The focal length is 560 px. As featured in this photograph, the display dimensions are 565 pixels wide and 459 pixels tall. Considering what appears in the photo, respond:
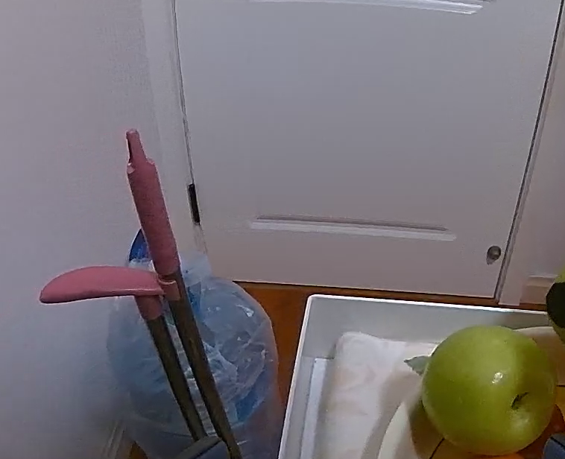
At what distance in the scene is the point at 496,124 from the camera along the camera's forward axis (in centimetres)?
108.6

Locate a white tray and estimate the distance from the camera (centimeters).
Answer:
(312,338), 26.9 centimeters

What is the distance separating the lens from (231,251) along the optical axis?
140.5cm

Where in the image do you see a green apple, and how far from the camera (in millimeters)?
(487,390), 186 millimeters

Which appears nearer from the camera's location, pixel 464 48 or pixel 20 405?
pixel 20 405

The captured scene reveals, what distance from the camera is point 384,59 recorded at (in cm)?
105.4

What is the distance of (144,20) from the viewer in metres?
1.067

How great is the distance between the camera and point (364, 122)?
1143 millimetres

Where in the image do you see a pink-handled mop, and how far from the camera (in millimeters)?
[156, 234], 389 millimeters

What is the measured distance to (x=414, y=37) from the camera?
1.016 m

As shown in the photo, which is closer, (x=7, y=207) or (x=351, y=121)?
(x=7, y=207)

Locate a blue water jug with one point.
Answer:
(240, 345)

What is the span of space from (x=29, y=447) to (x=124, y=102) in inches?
25.46

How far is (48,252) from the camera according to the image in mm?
821

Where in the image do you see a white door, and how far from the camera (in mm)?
(364,48), 1049 mm

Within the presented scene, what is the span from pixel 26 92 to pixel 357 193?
29.96 inches

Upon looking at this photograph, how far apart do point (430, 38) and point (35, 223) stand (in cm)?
77.1

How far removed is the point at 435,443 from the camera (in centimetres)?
22.2

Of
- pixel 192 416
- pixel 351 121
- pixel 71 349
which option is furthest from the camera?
pixel 351 121

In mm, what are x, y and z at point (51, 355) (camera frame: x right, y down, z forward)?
(-377, 185, 826)

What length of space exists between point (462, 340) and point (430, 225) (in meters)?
1.101

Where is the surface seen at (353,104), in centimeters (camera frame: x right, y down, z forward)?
(13.9, -25.8, 112.3)
